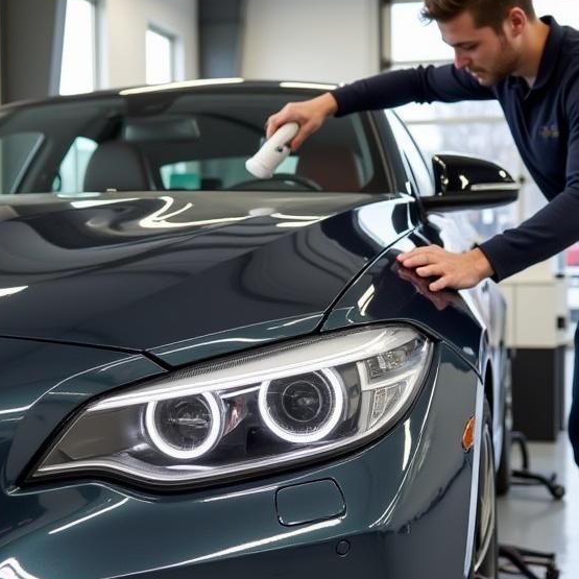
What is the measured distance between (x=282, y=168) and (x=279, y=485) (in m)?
1.61

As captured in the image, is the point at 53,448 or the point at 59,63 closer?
the point at 53,448

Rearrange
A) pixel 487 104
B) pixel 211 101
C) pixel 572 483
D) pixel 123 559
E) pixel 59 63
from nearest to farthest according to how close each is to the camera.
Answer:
pixel 123 559
pixel 211 101
pixel 572 483
pixel 59 63
pixel 487 104

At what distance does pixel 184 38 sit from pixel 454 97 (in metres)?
10.8

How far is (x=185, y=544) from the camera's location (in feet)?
3.26

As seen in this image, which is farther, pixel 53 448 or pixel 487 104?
pixel 487 104

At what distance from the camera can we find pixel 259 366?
43.9 inches

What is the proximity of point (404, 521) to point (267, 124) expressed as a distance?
124 cm

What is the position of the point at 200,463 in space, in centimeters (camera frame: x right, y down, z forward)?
(-8, 16, 105)

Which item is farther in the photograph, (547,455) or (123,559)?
(547,455)

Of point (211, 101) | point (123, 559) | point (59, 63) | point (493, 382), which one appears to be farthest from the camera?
point (59, 63)

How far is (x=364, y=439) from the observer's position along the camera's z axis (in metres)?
1.10

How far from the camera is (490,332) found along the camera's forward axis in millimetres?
2073

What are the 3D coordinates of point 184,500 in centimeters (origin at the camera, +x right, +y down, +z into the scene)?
(-9, 19, 102)

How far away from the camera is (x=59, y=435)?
3.38ft

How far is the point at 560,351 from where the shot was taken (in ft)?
17.7

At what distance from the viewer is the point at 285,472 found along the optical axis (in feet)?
3.46

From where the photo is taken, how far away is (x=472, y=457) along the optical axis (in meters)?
1.26

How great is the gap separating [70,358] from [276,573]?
10.7 inches

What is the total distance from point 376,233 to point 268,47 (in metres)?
12.1

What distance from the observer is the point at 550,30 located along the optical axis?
6.73ft

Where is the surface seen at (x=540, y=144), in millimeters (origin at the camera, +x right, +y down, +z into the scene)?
(444, -255, 2094)

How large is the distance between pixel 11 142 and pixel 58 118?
125 mm
